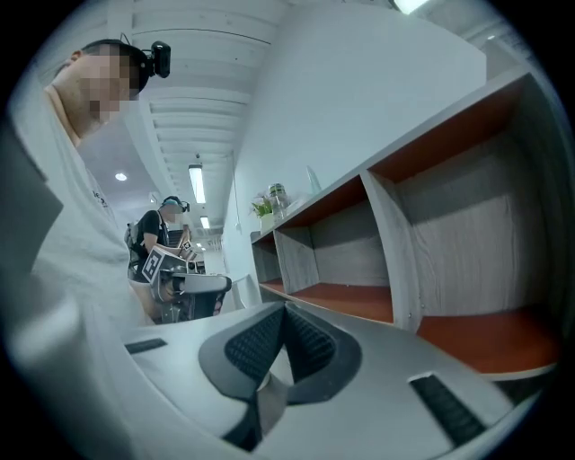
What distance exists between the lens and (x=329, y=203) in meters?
0.269

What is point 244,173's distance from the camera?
124.0 cm

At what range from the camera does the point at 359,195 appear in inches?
9.77

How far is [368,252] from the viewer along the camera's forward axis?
0.932 ft

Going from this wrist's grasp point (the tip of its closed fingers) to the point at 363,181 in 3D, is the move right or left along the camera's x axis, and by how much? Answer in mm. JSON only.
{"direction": "right", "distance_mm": 104}

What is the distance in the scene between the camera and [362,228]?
29.6 cm

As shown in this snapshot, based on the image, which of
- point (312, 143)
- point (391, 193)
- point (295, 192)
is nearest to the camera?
point (391, 193)

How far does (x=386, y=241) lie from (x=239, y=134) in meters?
1.871

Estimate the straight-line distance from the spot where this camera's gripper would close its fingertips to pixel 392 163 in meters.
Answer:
0.202

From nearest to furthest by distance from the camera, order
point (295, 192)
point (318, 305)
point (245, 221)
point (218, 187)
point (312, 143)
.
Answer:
point (318, 305), point (312, 143), point (295, 192), point (245, 221), point (218, 187)

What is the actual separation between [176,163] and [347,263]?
2687 millimetres

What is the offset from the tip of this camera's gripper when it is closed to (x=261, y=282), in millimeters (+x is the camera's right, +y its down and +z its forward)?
(-123, 214, 531)

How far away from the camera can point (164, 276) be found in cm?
18.0

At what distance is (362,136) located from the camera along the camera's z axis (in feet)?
0.836

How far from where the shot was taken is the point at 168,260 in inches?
7.98

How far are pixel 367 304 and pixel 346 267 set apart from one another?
0.476 ft

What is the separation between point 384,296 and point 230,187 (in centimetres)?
237.9

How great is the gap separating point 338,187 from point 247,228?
121.0 centimetres

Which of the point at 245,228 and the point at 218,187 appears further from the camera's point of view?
the point at 218,187

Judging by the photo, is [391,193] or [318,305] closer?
[391,193]

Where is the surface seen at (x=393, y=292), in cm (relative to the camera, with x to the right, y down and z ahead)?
(12.6, 7.7, 12.9)

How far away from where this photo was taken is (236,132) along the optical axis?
1546mm

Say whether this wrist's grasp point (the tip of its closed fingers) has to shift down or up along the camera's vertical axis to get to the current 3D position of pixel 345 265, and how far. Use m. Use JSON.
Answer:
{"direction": "down", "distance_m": 0.048}

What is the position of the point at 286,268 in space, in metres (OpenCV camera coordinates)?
(-0.006, 0.119, 0.398)

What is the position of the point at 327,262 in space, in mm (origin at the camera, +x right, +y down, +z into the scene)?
(122, 107, 407)

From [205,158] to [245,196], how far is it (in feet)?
4.561

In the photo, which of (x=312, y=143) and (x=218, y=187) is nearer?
(x=312, y=143)
